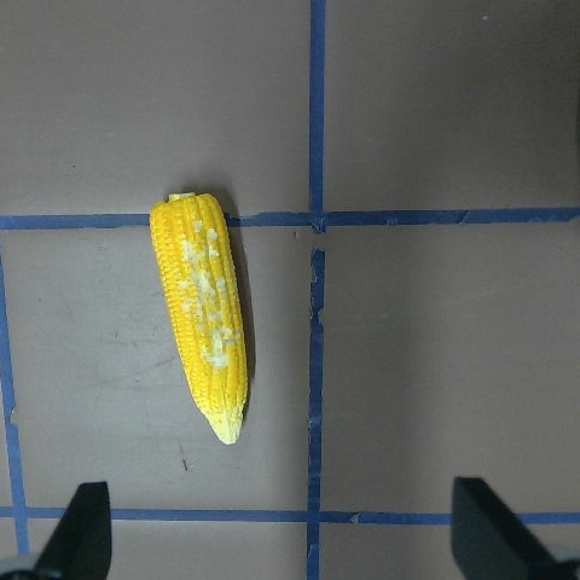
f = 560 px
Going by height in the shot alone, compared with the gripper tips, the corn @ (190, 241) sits higher.
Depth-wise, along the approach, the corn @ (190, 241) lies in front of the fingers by 0.209 m.
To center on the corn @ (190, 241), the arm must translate left.
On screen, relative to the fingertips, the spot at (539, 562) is lower.
